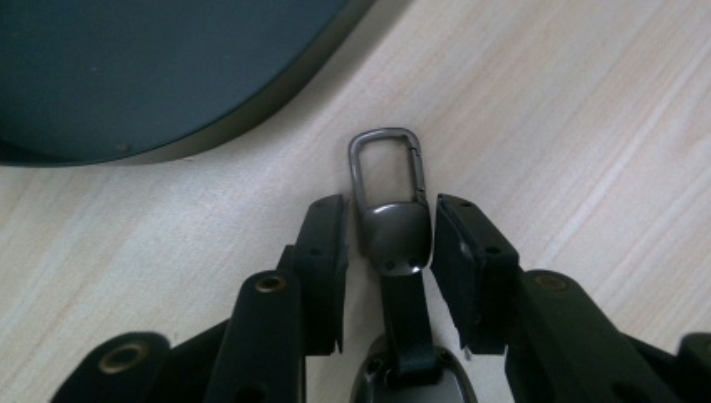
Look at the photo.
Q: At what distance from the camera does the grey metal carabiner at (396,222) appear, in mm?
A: 88 mm
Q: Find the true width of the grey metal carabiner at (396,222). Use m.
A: 0.018 m
